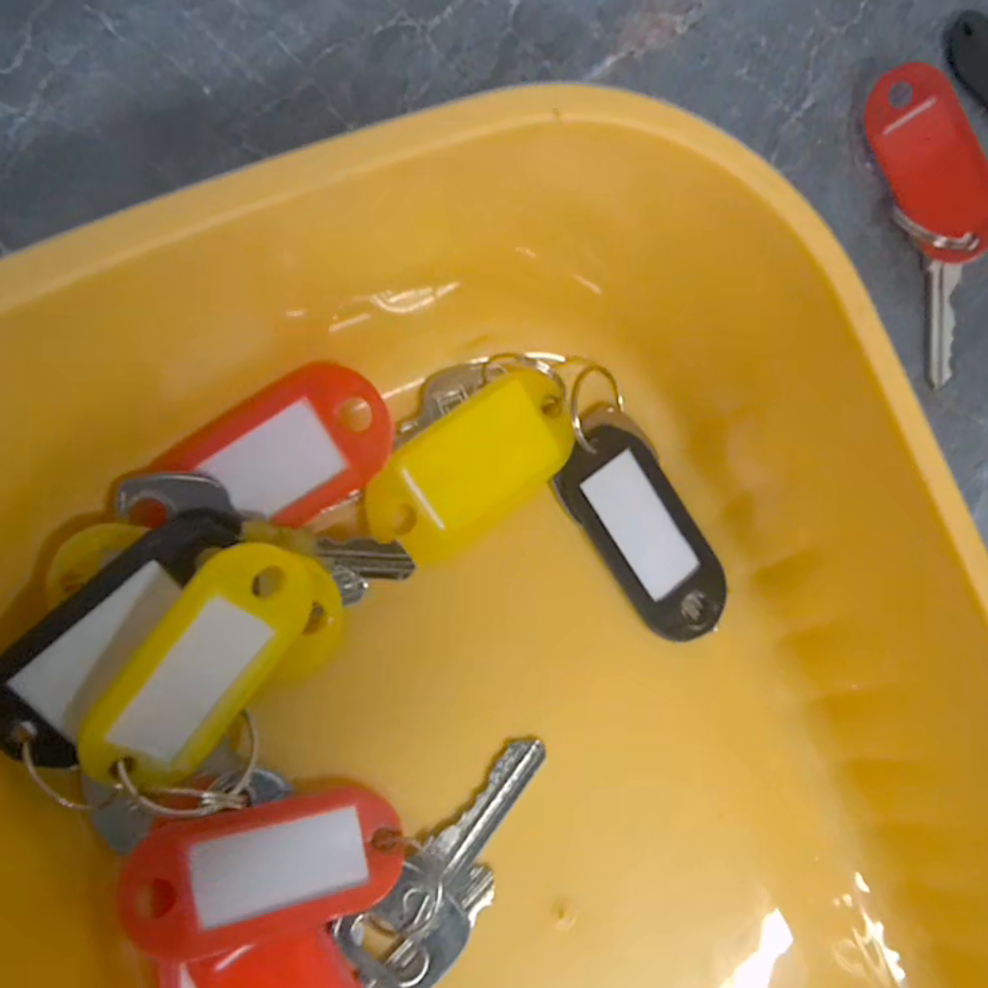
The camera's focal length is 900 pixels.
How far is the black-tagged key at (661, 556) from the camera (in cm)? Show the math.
True size ≈ 4.8 cm
Opposite edges: (583, 442), (711, 628)
Size in the image = √((711 - 583)² + (628 - 442)²) = 226 px
Depth = focal length × true size / size in the image = 900 × 4.8 / 226 = 19.1 cm
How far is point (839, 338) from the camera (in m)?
0.154
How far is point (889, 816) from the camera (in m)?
0.202
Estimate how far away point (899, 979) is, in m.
0.214
